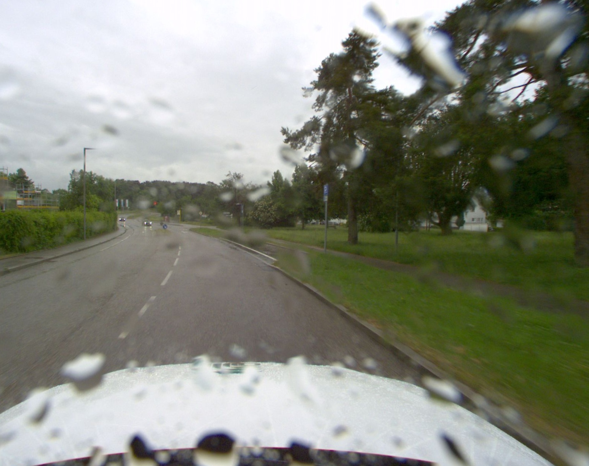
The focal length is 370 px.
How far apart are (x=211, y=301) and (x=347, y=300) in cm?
253

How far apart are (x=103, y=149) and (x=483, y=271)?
2936cm

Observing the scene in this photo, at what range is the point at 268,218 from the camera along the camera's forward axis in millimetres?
49569

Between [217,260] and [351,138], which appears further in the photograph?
[351,138]

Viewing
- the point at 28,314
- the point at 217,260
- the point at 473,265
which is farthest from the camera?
the point at 217,260

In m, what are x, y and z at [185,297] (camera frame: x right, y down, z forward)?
(-2.32, 1.33, 7.53)

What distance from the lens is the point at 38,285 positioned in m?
8.67

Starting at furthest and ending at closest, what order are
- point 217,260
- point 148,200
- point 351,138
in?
point 148,200 → point 351,138 → point 217,260

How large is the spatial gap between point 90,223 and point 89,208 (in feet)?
30.8

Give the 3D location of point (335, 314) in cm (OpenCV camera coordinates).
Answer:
(63, 134, 651)

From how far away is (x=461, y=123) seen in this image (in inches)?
412

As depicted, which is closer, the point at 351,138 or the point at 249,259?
the point at 249,259

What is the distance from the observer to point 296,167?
52.0 m

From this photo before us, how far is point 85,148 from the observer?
29.3 metres

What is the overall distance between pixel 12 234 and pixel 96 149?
16150mm

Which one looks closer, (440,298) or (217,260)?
(440,298)

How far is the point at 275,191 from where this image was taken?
196ft

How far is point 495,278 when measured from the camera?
11.0 metres

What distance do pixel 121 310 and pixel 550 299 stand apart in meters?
8.26

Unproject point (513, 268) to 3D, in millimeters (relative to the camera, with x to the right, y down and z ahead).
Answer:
(5934, 967, 11738)

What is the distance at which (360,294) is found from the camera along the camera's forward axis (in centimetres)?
771

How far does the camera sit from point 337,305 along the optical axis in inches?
267

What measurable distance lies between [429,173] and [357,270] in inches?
136
